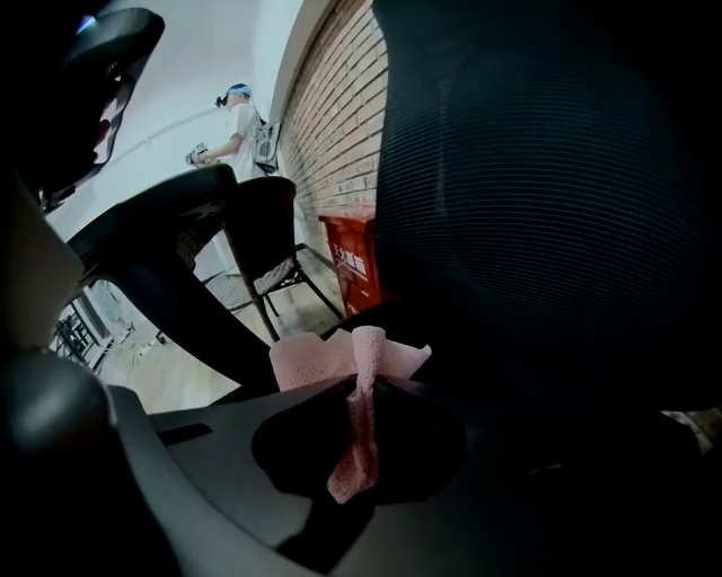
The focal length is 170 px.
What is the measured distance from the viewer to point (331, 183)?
0.909 m

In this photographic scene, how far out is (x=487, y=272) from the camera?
0.122 metres

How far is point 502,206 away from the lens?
0.093 m

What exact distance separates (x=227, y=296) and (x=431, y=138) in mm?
715

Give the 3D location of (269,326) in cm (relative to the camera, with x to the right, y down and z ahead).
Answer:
(-31.0, 13.2, 50.9)

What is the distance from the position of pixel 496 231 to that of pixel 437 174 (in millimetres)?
64

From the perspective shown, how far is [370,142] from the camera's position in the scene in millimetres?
501

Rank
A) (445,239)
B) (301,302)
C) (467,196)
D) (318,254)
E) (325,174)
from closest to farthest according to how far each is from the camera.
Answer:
(467,196) → (445,239) → (325,174) → (301,302) → (318,254)

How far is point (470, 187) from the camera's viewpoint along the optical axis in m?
0.103

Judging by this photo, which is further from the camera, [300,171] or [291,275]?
[300,171]

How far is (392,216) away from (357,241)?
0.248 meters

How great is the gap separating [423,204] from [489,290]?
3.65 inches

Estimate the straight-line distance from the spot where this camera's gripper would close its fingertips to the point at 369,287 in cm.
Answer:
34.7

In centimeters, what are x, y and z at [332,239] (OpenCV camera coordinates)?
(-11.0, -16.3, 57.8)

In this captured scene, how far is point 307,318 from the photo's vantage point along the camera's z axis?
0.983m

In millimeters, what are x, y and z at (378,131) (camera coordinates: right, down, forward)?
(47, -505, 443)

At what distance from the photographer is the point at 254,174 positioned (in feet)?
5.735

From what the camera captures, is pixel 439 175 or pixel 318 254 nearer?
pixel 439 175

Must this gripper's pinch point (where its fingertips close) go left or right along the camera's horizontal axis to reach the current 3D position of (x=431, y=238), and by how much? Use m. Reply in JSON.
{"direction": "right", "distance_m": 0.067}

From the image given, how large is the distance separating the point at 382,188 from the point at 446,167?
62mm

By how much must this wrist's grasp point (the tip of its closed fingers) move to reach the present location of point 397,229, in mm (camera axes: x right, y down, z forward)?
(40, -109, 55)

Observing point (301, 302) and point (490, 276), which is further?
point (301, 302)

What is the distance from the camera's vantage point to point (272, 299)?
120.9cm

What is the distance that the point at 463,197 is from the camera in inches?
4.33

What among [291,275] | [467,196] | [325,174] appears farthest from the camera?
[325,174]

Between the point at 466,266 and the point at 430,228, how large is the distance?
0.149ft
